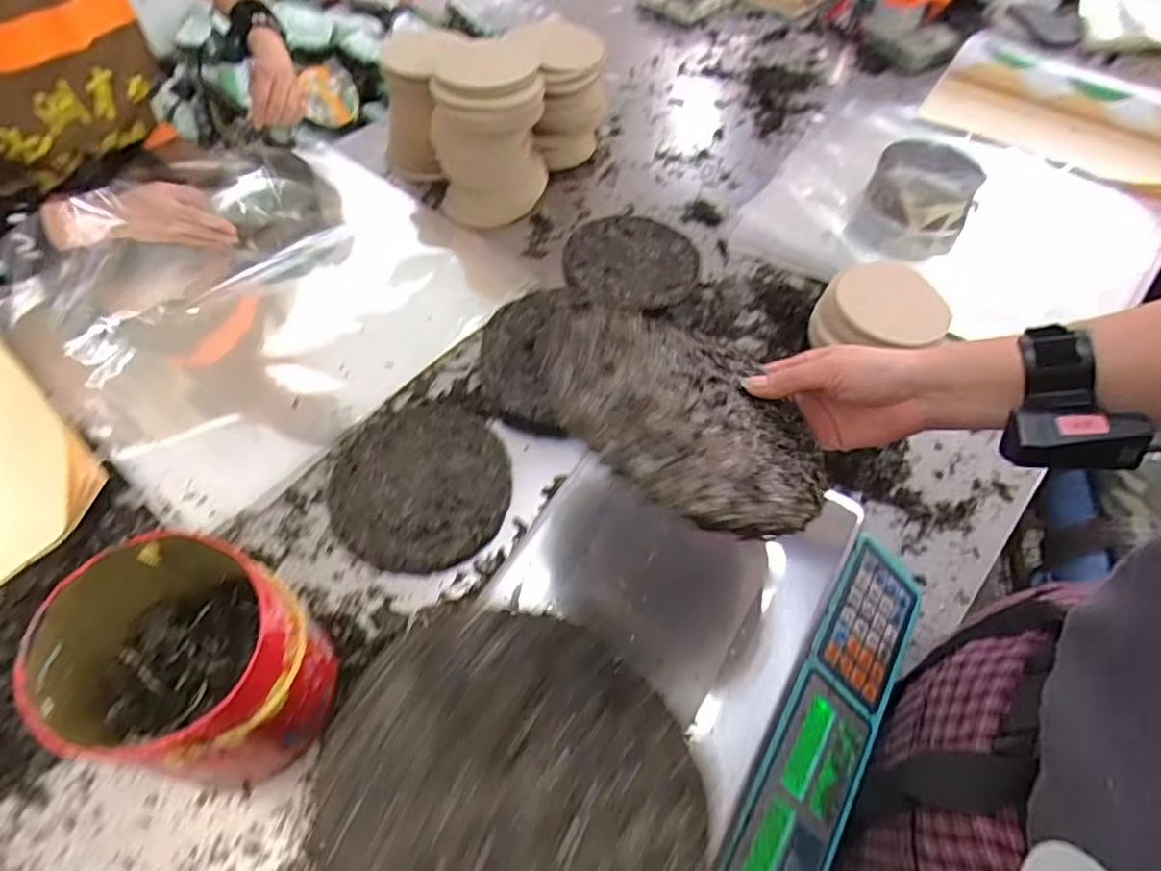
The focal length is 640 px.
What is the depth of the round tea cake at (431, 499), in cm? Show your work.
Edge pixels: (326, 491), (512, 491)
Physical size ≈ 21.2 cm
Size in pixels = 512 - 326 = 186 px
Distance from the camera = focal length * physical size / size in pixels = 640 * 21.2 / 186 = 72.9 cm
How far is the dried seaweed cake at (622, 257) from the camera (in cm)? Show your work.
Edge pixels: (565, 244), (699, 279)
Physical size ≈ 20.5 cm
Size in pixels = sqrt((699 - 565)^2 + (279 - 244)^2) = 138 px
Distance from the camera = focal length * physical size / size in pixels = 640 * 20.5 / 138 = 95.1 cm
